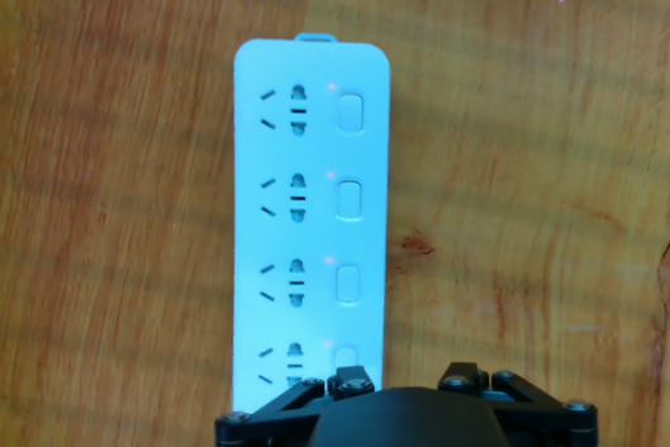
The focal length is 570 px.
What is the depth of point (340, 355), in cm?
29.1
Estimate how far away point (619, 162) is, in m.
0.319
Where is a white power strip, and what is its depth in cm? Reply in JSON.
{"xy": [310, 85], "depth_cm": 27.7}
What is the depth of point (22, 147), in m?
0.299
